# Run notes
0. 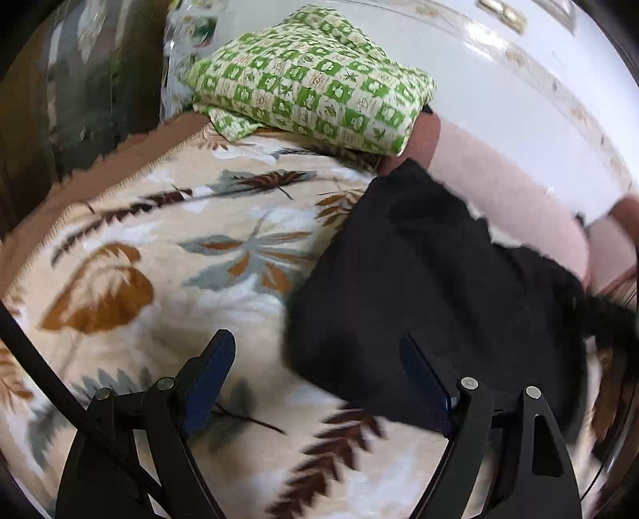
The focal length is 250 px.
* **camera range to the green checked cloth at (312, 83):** 34.8 centimeters.
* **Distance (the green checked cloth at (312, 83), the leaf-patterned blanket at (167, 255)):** 36.8 centimeters.
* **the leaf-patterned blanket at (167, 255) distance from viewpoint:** 22.6 centimeters.
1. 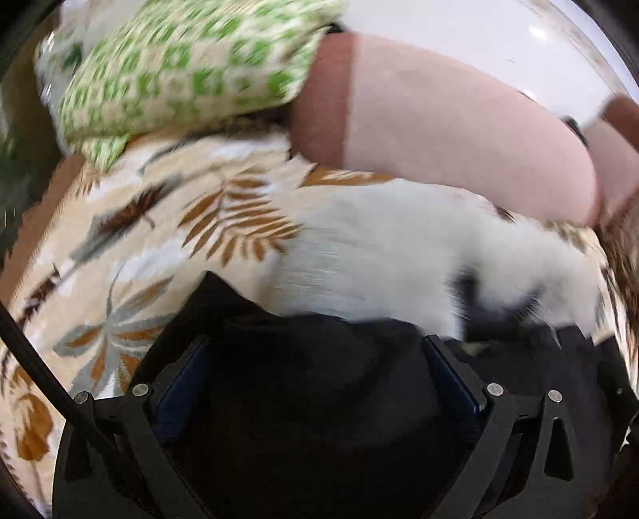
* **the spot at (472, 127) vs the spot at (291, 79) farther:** The spot at (472, 127).
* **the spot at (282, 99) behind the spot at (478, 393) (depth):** 17.3 centimeters.
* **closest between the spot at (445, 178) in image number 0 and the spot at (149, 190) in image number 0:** The spot at (149, 190) in image number 0.
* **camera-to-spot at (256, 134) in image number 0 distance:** 45.9 centimeters.
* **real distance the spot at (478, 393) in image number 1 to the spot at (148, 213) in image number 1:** 32.7 centimeters.
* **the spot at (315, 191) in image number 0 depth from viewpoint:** 38.6 centimeters.
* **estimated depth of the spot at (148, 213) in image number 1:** 23.6 centimeters.
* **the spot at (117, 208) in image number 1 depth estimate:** 23.2 centimeters.
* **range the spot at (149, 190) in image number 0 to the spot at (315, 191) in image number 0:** 26.6 centimeters.
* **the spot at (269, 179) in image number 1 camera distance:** 29.0 centimeters.
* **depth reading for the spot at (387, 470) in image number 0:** 15.0 centimeters.
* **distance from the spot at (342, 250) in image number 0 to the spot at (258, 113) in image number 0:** 39.1 centimeters.
